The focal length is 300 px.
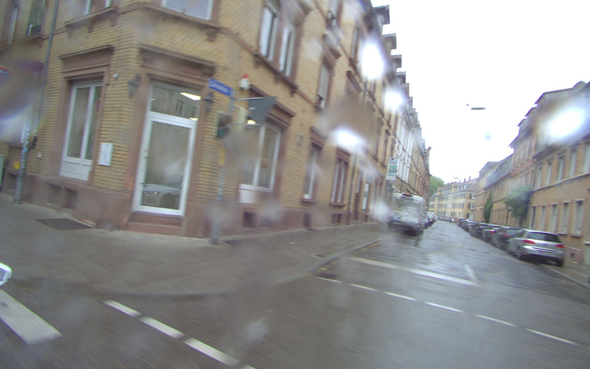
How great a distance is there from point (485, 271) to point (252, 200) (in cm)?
733

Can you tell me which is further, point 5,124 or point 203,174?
point 5,124

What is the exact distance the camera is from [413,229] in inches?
734

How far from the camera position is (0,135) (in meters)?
10.8

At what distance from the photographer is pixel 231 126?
22.9ft

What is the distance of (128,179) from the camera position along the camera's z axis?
22.2 ft

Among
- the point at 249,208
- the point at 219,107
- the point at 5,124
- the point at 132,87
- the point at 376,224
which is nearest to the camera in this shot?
the point at 132,87

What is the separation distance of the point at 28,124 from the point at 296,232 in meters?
8.50

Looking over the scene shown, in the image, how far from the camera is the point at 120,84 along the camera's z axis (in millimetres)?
6849

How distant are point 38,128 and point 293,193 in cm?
803

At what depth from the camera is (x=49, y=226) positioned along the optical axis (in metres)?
6.32

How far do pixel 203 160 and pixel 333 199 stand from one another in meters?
9.89

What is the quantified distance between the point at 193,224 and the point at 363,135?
46.8ft

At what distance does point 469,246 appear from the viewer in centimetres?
1673

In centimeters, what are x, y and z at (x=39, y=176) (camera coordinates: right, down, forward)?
(-720, -42, 849)

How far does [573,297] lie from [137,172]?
10.9 meters

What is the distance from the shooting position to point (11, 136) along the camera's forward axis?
10.1 m

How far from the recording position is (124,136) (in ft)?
22.2

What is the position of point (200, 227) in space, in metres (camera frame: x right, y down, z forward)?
(-2.25, 0.77, 7.14)

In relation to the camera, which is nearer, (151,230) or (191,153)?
(151,230)

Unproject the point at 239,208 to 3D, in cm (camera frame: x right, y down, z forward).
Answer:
(-156, 41, 835)

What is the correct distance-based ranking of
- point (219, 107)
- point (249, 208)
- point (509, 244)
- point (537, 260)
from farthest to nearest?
point (509, 244) → point (537, 260) → point (249, 208) → point (219, 107)
